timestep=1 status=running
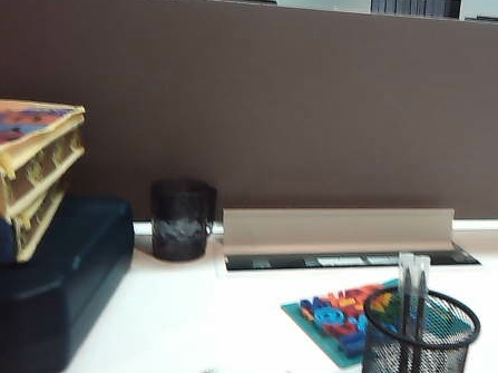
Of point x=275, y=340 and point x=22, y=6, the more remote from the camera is point x=22, y=6.
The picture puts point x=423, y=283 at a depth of 0.420 m.
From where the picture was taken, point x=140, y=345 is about 0.508 m away.
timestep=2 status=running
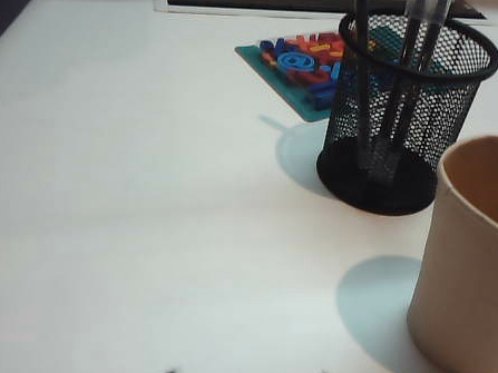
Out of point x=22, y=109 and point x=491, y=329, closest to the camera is point x=491, y=329.
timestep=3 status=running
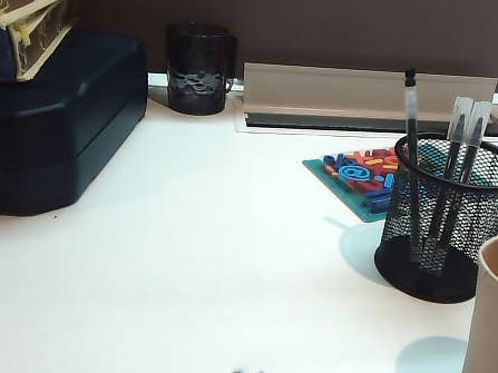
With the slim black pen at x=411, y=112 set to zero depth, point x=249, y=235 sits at 0.062 m.
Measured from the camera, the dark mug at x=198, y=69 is 0.628 m away.
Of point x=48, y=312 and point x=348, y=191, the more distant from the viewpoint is point x=348, y=191.
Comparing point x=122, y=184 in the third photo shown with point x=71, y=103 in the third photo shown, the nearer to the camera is point x=71, y=103 in the third photo shown.
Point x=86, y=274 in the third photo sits 0.365 m from the camera.
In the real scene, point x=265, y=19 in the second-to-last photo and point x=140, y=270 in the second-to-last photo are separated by 0.350 m, point to point.
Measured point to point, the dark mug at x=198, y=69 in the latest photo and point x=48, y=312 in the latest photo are 0.376 m apart.
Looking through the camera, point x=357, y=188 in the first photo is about 0.788 m away.
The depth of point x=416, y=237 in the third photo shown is 0.347 m.
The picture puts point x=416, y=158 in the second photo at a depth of 0.287 m.
